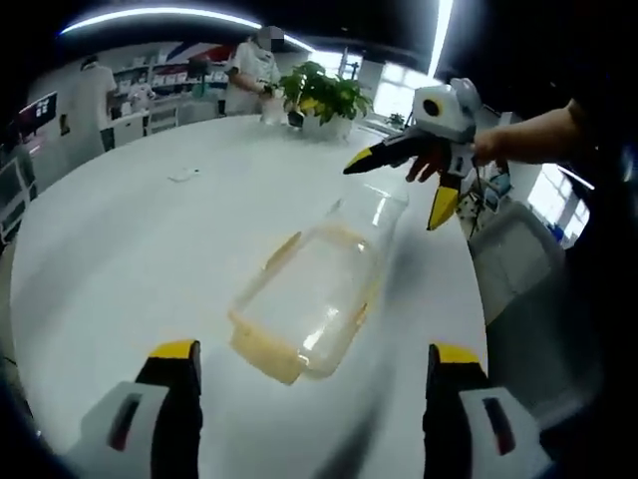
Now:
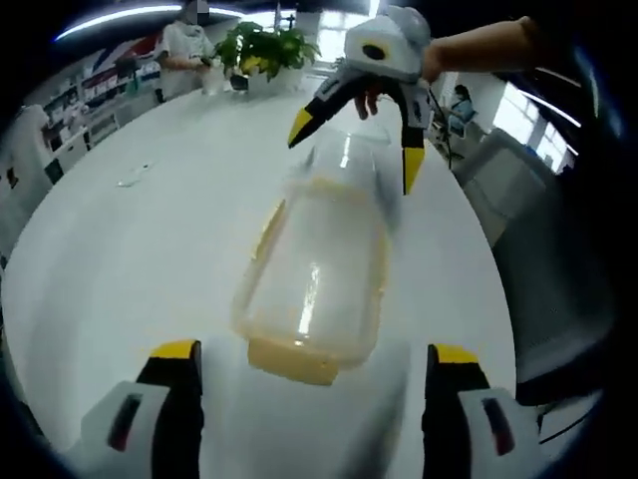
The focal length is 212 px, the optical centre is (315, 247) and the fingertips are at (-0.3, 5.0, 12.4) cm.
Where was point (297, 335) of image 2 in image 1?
[279, 336]
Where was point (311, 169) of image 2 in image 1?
[335, 213]
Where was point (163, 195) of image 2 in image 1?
[205, 199]
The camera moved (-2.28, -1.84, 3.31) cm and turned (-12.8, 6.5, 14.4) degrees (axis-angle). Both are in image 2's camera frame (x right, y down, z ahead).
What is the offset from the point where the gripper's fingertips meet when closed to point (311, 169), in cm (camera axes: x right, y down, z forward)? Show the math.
In image 1: (335, 213)
Lens distortion: small
Corrected for the turn = (335, 213) rotated by (12.8, -6.5, -14.4) degrees = (296, 161)
Shift in x = 296 - 311 = -15 px
Pixels from centre = 296 - 315 = -19 px
Depth = (focal length * move right - pixels from centre * move ahead) / shift = (212 * (-2.28) - (-19) * 3.31) / (-15) = (-483.36 - (-62.89)) / (-15) = -420.47 / (-15) = 28.0 cm
Right of the camera: about -0.6 cm
Down from the camera: about -10.9 cm
From the fingertips = (right, down, depth) - fingertips = (-0.6, -10.9, 28.0) - (-0.3, 5.0, 12.4) = (-0.3, -15.9, 15.6) cm
Would closing now pinch that exact spot? no
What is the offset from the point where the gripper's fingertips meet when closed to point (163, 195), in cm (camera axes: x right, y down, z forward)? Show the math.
In image 1: (205, 199)
Lens distortion: too large to triangulate
Estimated depth: about 22.6 cm
Right of the camera: about -20.6 cm
Down from the camera: about -7.2 cm
From the fingertips = (right, down, depth) - fingertips = (-20.6, -7.2, 22.6) - (-0.3, 5.0, 12.4) = (-20.3, -12.2, 10.2) cm
Would closing now pinch that exact spot? no
